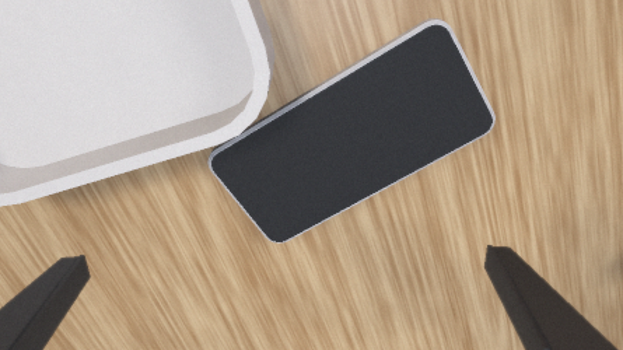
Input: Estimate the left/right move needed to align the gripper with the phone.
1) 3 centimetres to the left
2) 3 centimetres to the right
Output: 2
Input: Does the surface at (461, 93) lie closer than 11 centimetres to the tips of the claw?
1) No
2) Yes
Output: 1
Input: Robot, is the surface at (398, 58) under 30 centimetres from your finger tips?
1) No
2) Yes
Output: 2
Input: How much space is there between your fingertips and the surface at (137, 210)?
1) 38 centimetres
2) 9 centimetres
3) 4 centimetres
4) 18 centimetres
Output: 4
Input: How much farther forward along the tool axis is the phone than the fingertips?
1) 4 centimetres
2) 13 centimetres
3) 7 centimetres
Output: 2
